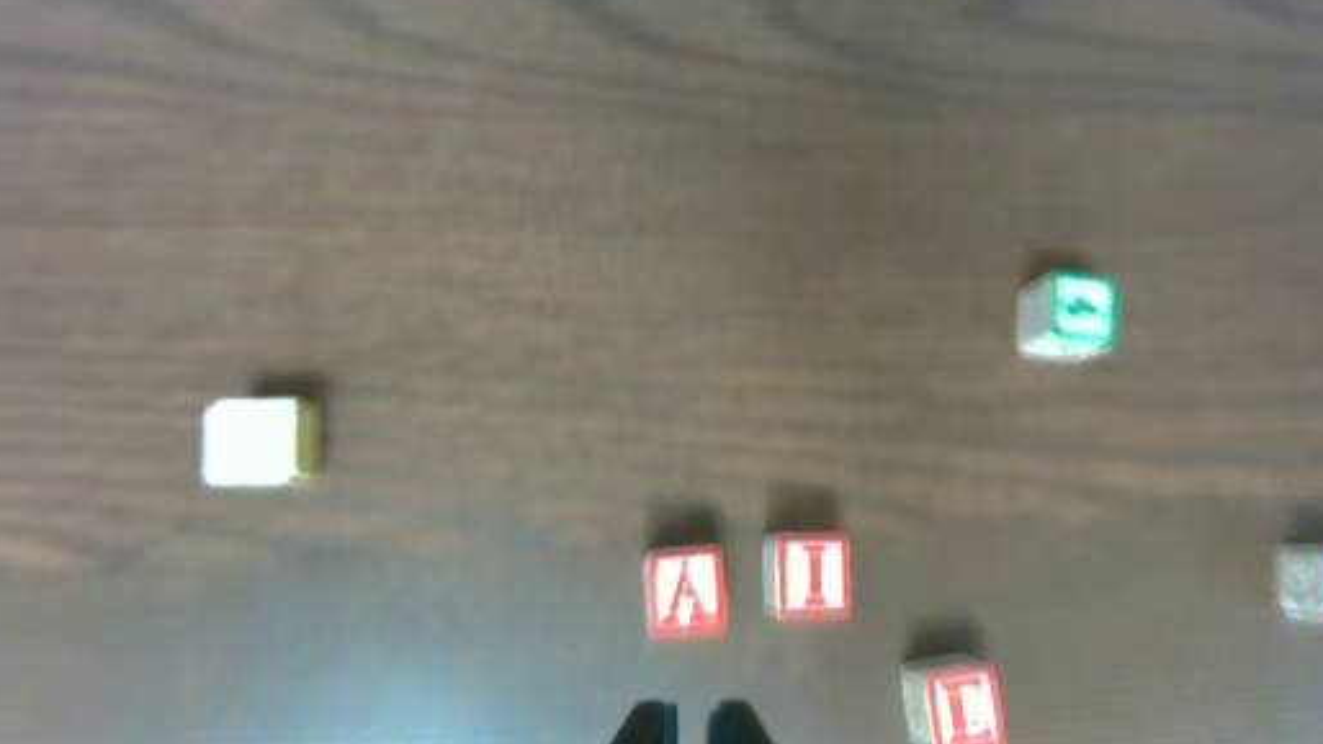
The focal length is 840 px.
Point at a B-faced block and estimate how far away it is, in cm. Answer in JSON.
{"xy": [258, 449], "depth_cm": 32.0}
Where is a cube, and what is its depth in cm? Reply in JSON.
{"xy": [1072, 302], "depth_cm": 35.8}
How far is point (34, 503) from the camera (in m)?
0.338
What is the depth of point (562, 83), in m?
0.378
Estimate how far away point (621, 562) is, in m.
0.359
